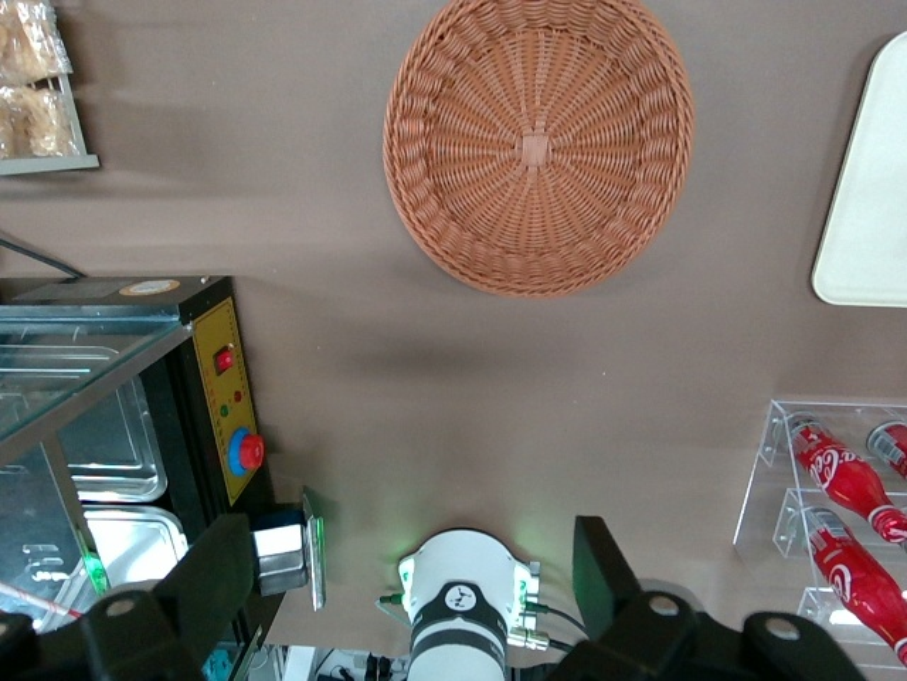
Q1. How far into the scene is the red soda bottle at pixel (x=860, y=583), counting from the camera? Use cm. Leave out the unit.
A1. 50.7

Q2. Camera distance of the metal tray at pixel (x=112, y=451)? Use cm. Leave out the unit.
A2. 64.9

